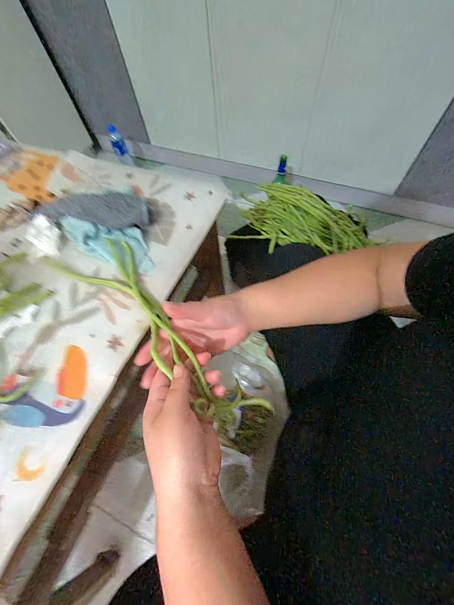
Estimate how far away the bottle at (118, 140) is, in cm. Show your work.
Opposite edges: (111, 123), (122, 156)
Physical size ≈ 17.6 cm
Size in the image = sqrt((122 - 111)^2 + (156 - 123)^2) = 35 px
Focal length ≈ 250 px
Distance = focal length * physical size / size in the image = 250 * 17.6 / 35 = 125.7 cm
